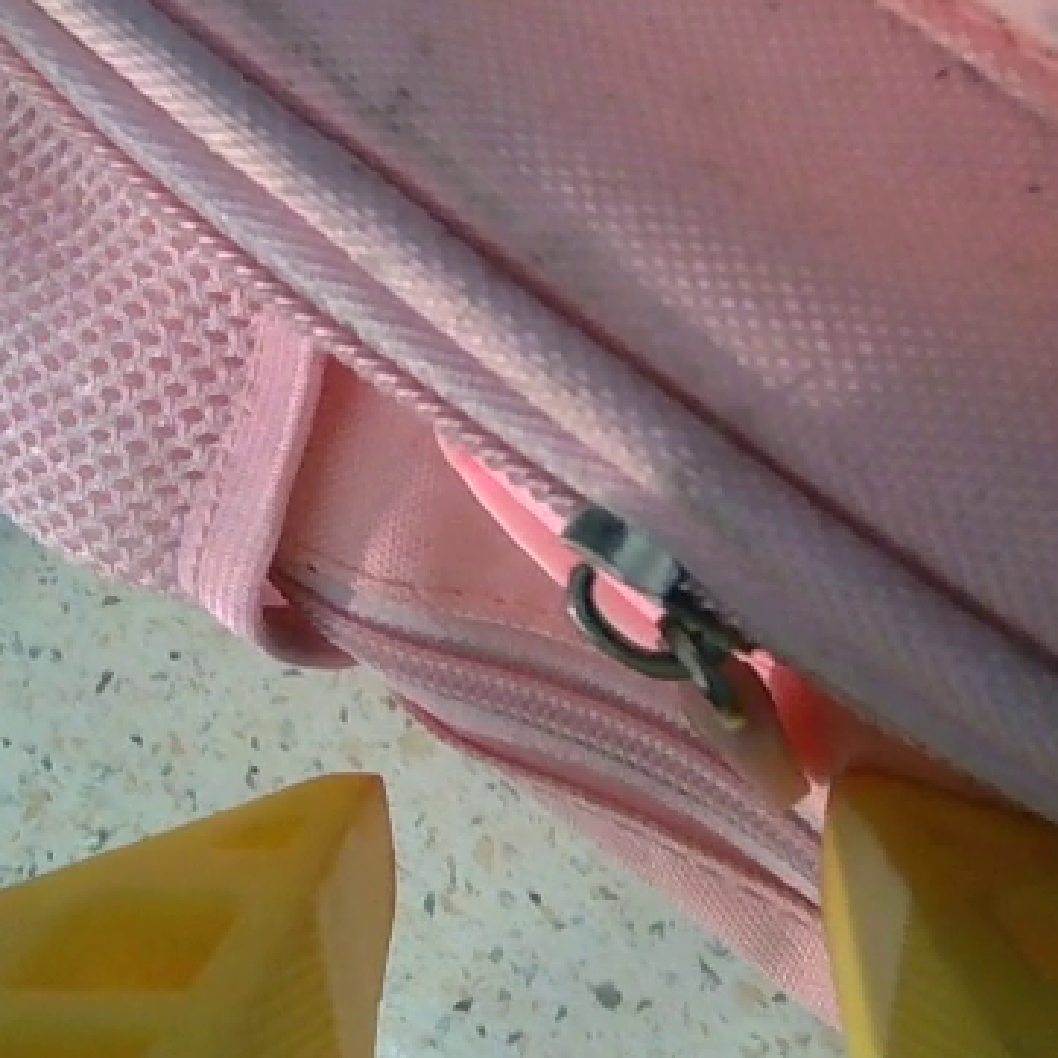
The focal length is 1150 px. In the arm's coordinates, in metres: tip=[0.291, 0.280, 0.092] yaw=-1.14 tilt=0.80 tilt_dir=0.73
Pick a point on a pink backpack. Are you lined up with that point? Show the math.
Pink backpack: pixel (854, 185)
Spot straight below the gripper: (653, 823)
Error right in the image ~ 0.025 m
Error up in the image ~ 0.040 m
Image right, in the arm's axes = (cos(yaw), sin(yaw)) = (cos(-1.14), sin(-1.14)) = (0.418, -0.909)
Image up, in the arm's axes = (-sin(yaw), cos(yaw)) = (0.909, 0.418)
Move = error right * image right + error up * image up = 0.025 * (0.418, -0.909) + 0.040 * (0.909, 0.418) = (0.047, -0.006) m
New position = tip + move = (0.291, 0.280) + (0.047, -0.006) = (0.338, 0.274) m
Distance to move = sqrt(0.047**2 + (-0.006)**2) = 0.047 m
Lined up (within 0.02 m)? 0.047 >= 0.02, so no
